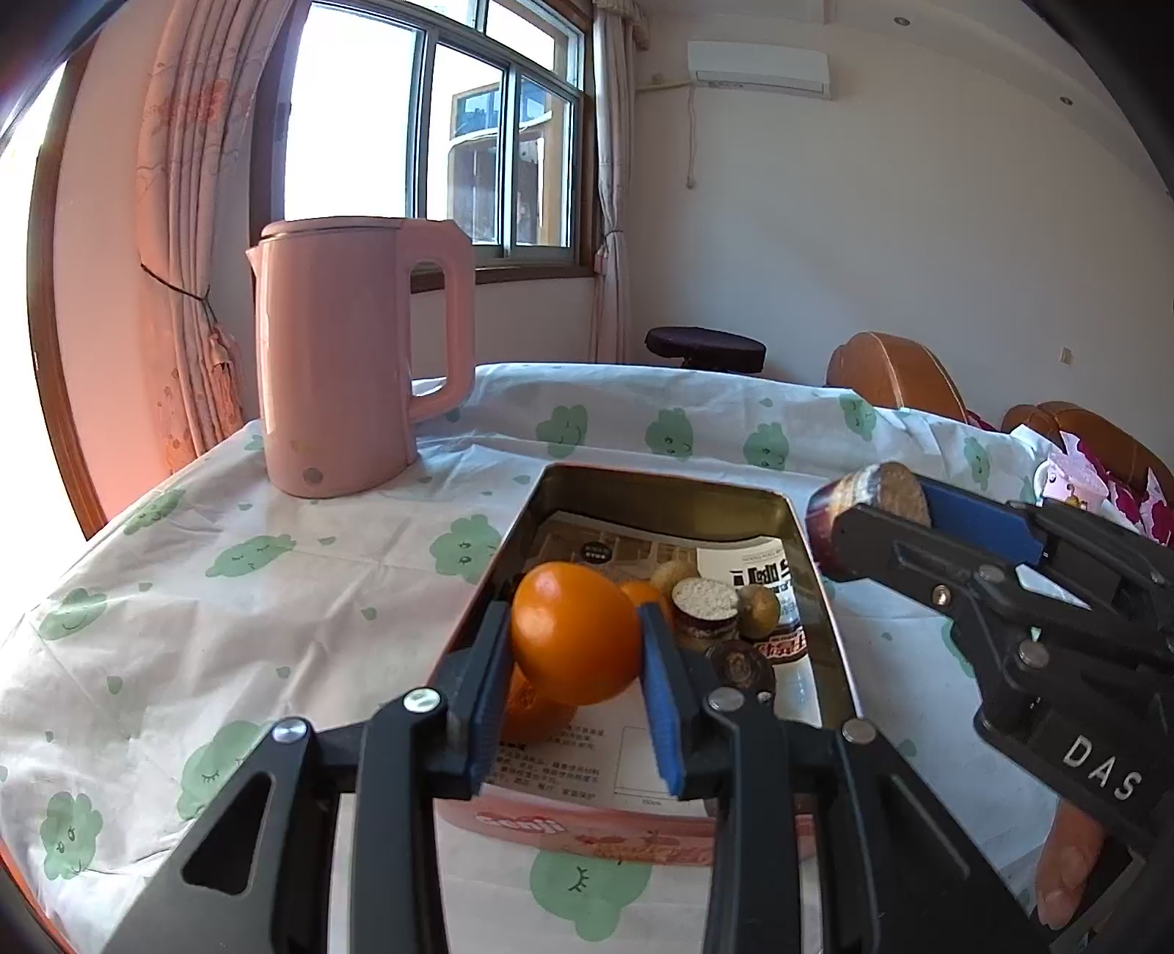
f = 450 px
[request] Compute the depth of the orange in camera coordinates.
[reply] About 0.100 meters.
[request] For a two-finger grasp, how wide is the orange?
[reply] About 0.031 meters.
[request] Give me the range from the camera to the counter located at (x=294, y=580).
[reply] About 0.222 meters.
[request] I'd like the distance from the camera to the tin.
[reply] About 0.264 meters.
